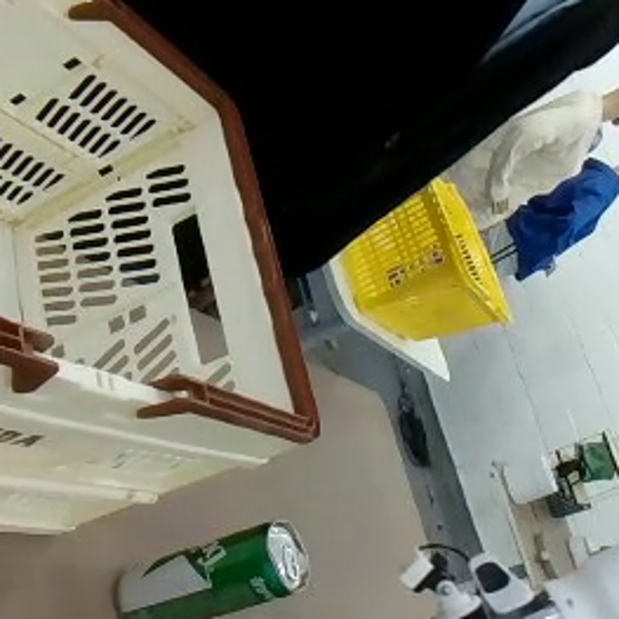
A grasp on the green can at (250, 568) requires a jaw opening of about 49 millimeters.
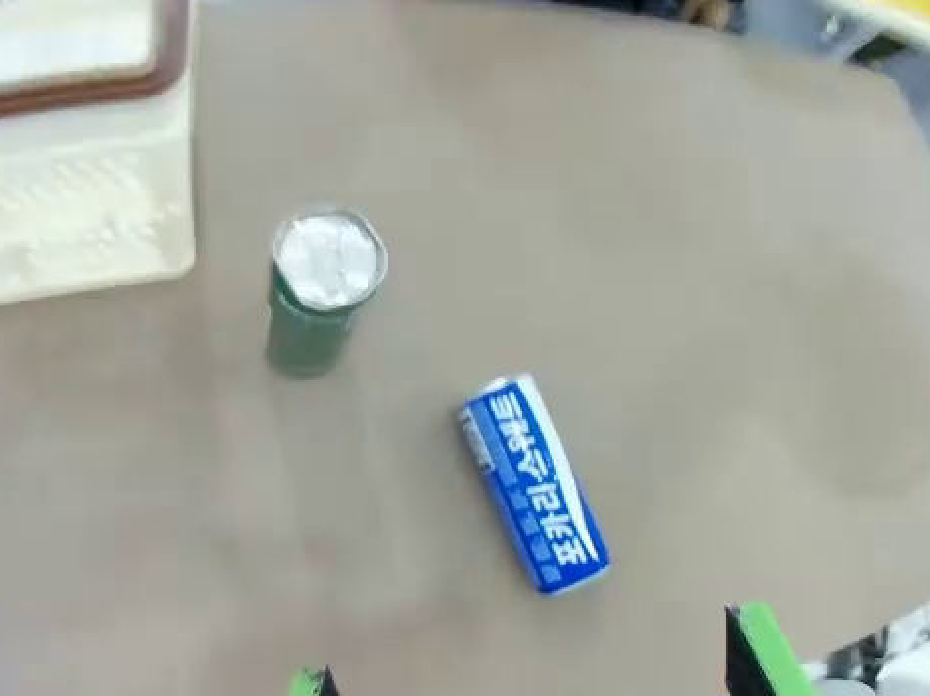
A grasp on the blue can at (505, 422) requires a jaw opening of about 50 millimeters.
